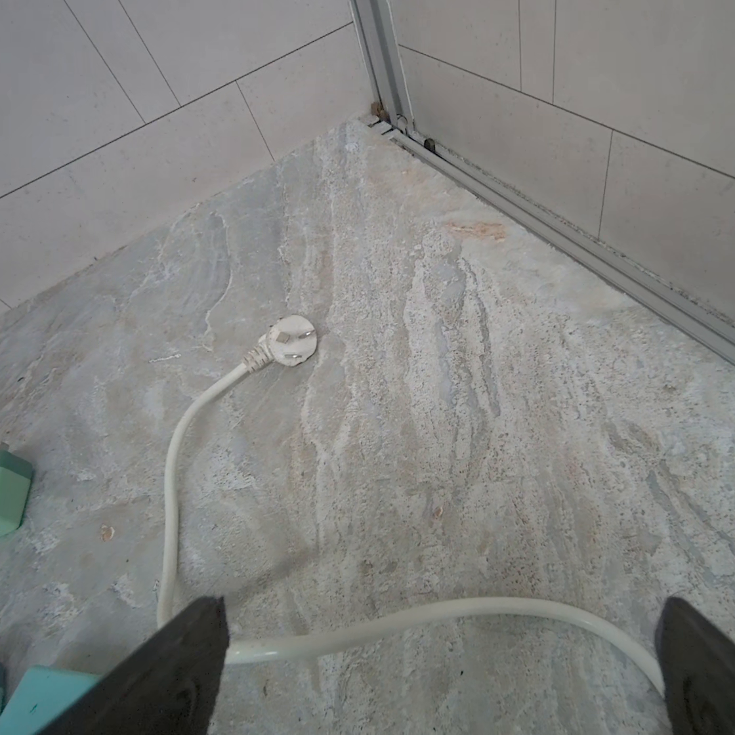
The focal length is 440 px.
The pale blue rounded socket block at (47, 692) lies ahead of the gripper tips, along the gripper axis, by six centimetres.
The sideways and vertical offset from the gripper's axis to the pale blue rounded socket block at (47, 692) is seventeen centimetres to the left and twelve centimetres down.
